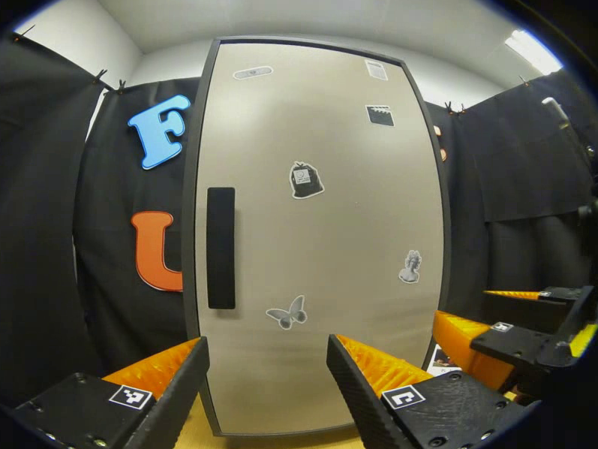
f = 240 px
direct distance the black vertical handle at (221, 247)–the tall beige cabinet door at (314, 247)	101 mm
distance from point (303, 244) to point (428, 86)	1481 mm
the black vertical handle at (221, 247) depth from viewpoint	223 mm
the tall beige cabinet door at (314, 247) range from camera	265 mm
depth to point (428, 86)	1057 mm
